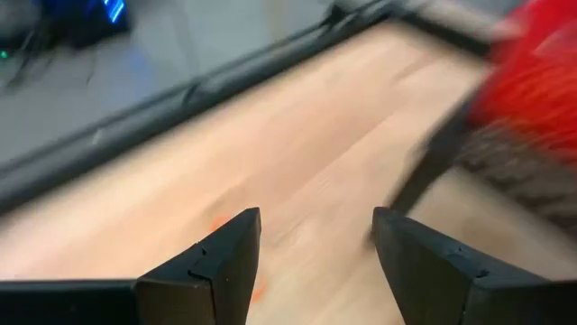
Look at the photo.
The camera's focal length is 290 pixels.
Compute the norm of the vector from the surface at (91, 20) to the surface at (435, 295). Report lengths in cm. approx. 240.2 centimetres
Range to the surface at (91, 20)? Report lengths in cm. approx. 184.3 centimetres
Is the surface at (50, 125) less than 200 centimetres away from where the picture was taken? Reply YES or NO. YES
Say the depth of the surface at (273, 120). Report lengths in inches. approx. 14.6 inches
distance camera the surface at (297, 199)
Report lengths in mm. approx. 299 millimetres
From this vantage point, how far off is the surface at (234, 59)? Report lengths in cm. approx. 193.0 centimetres
